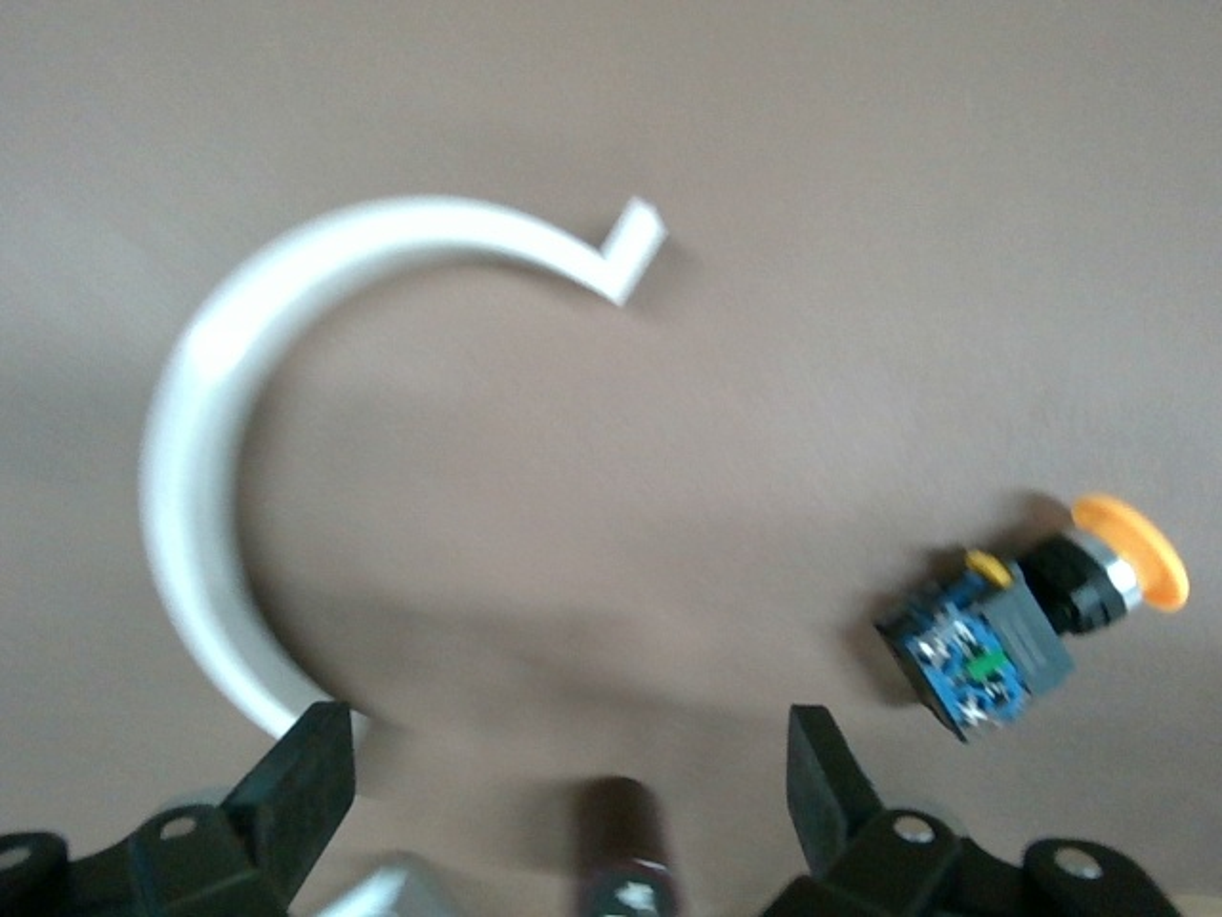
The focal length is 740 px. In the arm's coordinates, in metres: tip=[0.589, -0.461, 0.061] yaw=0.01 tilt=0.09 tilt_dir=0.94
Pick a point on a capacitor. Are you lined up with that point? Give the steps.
Capacitor: at (623, 851)
Spot straight below the gripper: (573, 665)
Gap right in the image ≈ 0.013 m
Gap up in the image ≈ -0.038 m
Image right, in the arm's axes = (cos(yaw), sin(yaw)) = (cos(0.01), sin(0.01)) = (1.000, 0.010)
Image up, in the arm's axes = (-sin(yaw), cos(yaw)) = (-0.010, 1.000)
Move = gap right × image right + gap up × image up = 0.013 × (1.000, 0.010) + (-0.038) × (-0.010, 1.000) = (0.013, -0.038) m
New position = tip + move = (0.589, -0.461) + (0.013, -0.038) = (0.602, -0.499) m
Length of the move = √(0.013² + (-0.038)²) = 0.040 m
Lined up (within 0.02 m)? 0.040 ≥ 0.02, so no
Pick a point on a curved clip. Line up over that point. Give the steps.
Curved clip: at (188, 478)
Spot straight below the gripper: (573, 665)
Gap right in the image ≈ -0.104 m
Gap up in the image ≈ 0.060 m
Image right, in the arm's axes = (cos(yaw), sin(yaw)) = (cos(0.01), sin(0.01)) = (1.000, 0.010)
Image up, in the arm's axes = (-sin(yaw), cos(yaw)) = (-0.010, 1.000)
Move = gap right × image right + gap up × image up = -0.104 × (1.000, 0.010) + 0.060 × (-0.010, 1.000) = (-0.105, 0.059) m
New position = tip + move = (0.589, -0.461) + (-0.105, 0.059) = (0.484, -0.402) m
Length of the move = √((-0.105)² + 0.059²) = 0.120 m
Lined up already (within 0.02 m)? 0.120 ≥ 0.02, so no
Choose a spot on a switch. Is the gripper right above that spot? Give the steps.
Switch: at (1011, 631)
Spot straight below the gripper: (573, 665)
Gap right in the image ≈ 0.121 m
Gap up in the image ≈ 0.014 m
Image right, in the arm's axes = (cos(yaw), sin(yaw)) = (cos(0.01), sin(0.01)) = (1.000, 0.010)
Image up, in the arm's axes = (-sin(yaw), cos(yaw)) = (-0.010, 1.000)
Move = gap right × image right + gap up × image up = 0.121 × (1.000, 0.010) + 0.014 × (-0.010, 1.000) = (0.121, 0.015) m
New position = tip + move = (0.589, -0.461) + (0.121, 0.015) = (0.710, -0.446) m
Length of the move = √(0.121² + 0.015²) = 0.122 m
Lined up (within 0.02 m)? 0.122 ≥ 0.02, so no
